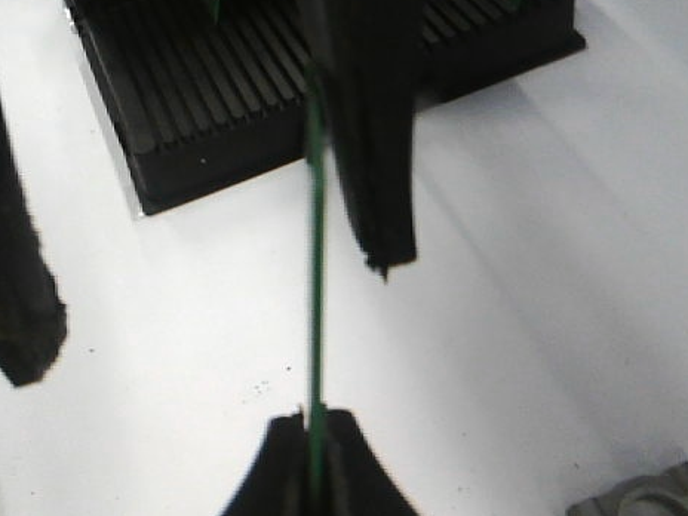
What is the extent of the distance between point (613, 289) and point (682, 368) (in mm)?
45

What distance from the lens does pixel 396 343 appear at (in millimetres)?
338

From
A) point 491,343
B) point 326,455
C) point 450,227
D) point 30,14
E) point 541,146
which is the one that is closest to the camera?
point 326,455

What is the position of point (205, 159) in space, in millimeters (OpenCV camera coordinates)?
(-72, -51, 377)

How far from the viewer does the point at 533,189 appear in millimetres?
382

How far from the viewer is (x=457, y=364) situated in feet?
1.09

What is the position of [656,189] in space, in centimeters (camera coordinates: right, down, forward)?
(15.5, -3.4, 37.8)

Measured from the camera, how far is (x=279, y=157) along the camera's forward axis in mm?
397

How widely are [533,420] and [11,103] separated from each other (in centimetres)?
34.8

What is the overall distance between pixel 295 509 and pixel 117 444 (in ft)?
0.84

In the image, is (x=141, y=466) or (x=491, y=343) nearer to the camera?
(x=141, y=466)

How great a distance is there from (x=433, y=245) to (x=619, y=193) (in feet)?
0.32

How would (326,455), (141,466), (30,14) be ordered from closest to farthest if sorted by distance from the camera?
(326,455), (141,466), (30,14)

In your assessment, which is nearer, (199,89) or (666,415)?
(666,415)

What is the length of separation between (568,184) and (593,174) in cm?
1.5

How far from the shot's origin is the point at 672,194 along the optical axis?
1.231 ft

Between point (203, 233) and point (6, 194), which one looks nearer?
point (6, 194)

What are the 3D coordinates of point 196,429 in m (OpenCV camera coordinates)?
(-0.065, 0.076, 0.319)

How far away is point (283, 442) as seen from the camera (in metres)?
0.10

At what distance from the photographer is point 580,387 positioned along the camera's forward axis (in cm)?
32.3

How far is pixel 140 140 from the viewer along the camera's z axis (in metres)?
0.37

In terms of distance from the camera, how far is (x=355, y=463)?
0.09m

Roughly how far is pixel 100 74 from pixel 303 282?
6.93 inches
